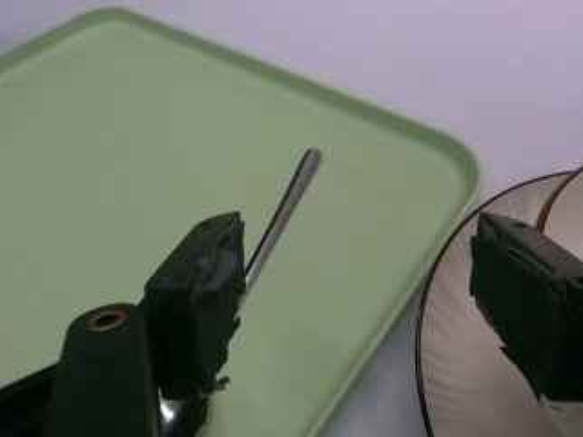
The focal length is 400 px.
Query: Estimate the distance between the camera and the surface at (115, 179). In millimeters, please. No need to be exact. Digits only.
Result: 251
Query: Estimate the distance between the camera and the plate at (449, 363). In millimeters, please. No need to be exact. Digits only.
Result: 144
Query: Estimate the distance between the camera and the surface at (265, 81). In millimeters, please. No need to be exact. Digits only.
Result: 286
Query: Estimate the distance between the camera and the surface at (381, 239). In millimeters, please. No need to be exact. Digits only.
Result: 196
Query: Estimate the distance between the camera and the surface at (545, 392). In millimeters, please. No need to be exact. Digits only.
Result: 68
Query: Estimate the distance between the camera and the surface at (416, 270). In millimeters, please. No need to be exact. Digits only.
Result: 183
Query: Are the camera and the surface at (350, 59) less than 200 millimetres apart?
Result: nope
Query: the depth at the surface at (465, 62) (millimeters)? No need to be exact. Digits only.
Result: 274
